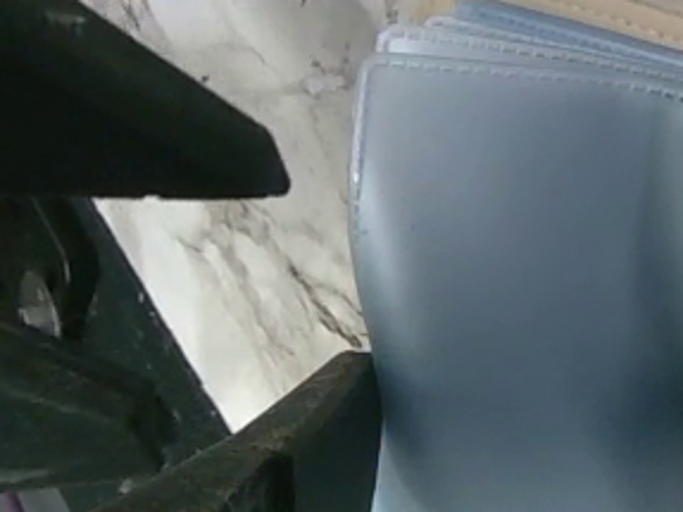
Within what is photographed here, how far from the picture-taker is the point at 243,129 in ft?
0.540

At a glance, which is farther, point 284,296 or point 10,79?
point 284,296

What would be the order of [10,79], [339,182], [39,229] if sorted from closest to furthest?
[10,79] < [339,182] < [39,229]

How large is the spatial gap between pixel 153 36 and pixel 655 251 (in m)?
0.184

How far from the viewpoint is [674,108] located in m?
0.130

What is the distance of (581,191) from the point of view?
0.443 feet

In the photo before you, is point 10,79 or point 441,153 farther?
point 10,79

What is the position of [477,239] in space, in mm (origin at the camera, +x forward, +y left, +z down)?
(140, -19, -2)

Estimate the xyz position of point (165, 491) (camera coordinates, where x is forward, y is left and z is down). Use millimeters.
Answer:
(98, 15, 21)

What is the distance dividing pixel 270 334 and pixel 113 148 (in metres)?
0.105

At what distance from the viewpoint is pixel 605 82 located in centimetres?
13.2

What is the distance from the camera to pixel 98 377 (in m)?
0.137

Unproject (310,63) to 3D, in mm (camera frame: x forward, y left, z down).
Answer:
(228, 6, -41)

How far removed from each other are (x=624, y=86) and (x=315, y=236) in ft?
0.389

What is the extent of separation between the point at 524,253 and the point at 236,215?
0.139 meters

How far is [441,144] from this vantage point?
0.451ft

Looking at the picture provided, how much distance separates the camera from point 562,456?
0.476 ft

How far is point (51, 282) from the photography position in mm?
360

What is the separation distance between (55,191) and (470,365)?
7.7 cm

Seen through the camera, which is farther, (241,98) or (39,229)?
(39,229)

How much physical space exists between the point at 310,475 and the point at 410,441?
4.4 centimetres

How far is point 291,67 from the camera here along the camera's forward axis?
0.767 feet

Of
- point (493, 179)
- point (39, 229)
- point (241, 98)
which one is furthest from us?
point (39, 229)
